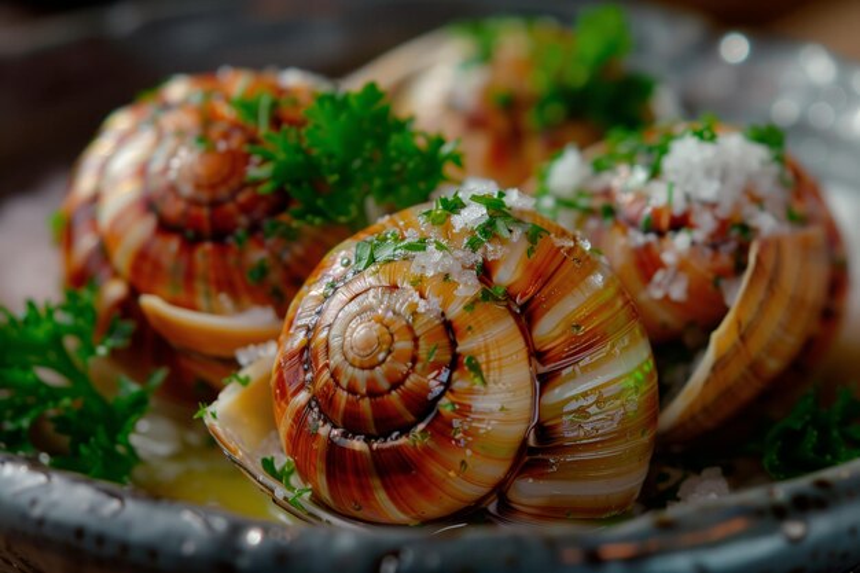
**How far is the parsley sprig @ (351, 158) from where the picture was taken?**
13.7 centimeters

